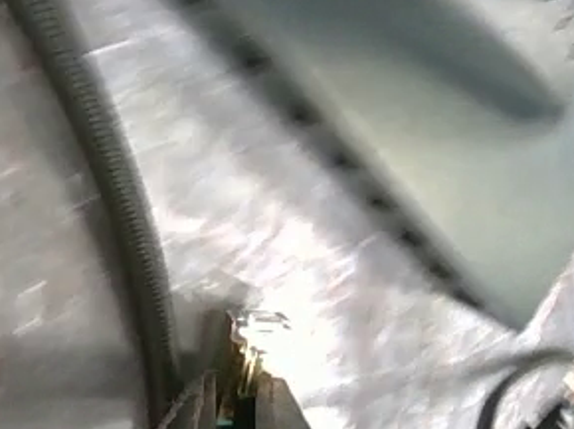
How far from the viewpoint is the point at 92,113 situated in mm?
119

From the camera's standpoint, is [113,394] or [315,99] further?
[113,394]

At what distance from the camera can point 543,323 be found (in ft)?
0.803

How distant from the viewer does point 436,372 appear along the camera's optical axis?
0.697 ft

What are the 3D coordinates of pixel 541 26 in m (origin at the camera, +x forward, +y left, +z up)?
(0.148, -0.046, 0.034)

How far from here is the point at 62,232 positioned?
4.80 inches

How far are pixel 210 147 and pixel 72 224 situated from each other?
0.028 m

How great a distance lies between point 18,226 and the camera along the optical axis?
0.382 feet

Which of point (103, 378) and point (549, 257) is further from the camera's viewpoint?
point (549, 257)

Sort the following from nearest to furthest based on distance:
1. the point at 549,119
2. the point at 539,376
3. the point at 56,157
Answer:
the point at 56,157 → the point at 549,119 → the point at 539,376

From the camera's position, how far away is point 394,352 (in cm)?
19.5

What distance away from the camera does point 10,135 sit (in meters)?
0.112

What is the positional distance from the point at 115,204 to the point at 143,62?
23mm

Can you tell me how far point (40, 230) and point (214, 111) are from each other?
3.6cm

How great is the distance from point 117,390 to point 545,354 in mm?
163

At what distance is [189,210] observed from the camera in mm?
137

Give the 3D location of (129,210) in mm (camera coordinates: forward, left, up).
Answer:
(129, 26, 1)

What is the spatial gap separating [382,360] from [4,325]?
0.336 ft

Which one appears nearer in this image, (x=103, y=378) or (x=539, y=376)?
(x=103, y=378)

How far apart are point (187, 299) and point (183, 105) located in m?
0.036

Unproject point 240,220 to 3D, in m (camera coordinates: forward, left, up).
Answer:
(0.146, 0.009, -0.001)

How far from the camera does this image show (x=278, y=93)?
143 millimetres

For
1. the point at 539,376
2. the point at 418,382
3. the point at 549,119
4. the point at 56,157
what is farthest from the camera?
the point at 539,376
